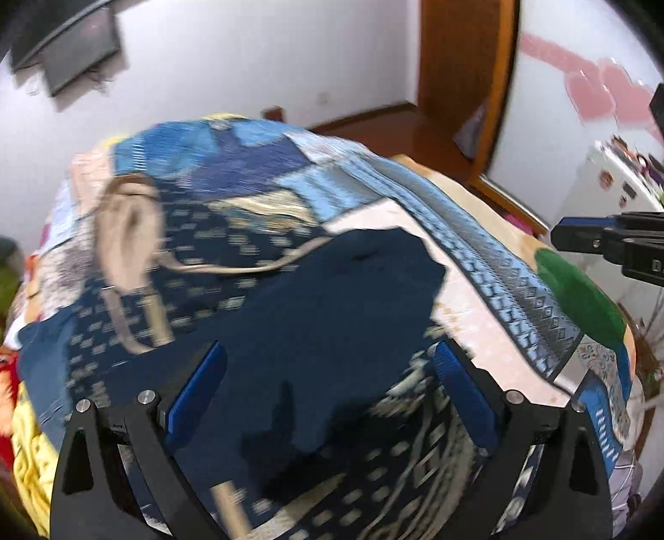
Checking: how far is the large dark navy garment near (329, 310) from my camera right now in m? 0.196 meters
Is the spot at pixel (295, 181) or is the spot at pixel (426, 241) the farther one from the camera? the spot at pixel (295, 181)
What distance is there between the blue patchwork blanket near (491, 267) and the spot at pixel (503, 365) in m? 0.103 meters
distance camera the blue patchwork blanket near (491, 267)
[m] 0.236 meters
